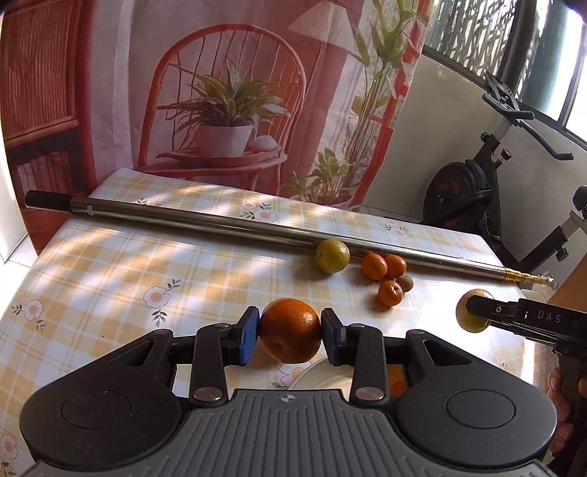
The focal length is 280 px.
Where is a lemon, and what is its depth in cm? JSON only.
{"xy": [333, 255], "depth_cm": 36.3}
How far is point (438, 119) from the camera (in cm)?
125.3
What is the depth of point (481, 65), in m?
1.081
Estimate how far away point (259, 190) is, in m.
0.801
